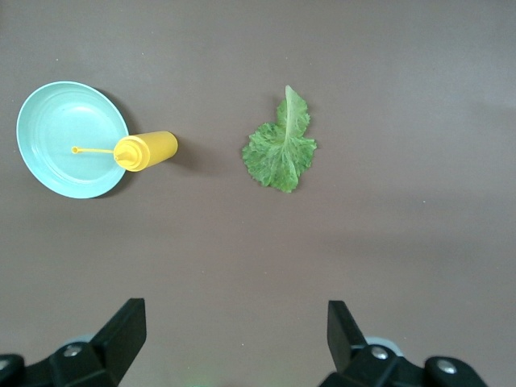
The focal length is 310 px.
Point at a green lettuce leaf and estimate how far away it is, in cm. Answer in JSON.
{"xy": [276, 155], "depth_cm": 53.1}
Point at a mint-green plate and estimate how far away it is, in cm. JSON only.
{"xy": [63, 116], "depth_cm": 53.8}
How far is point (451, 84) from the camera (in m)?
0.502
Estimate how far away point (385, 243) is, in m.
0.573
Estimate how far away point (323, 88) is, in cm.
51.3
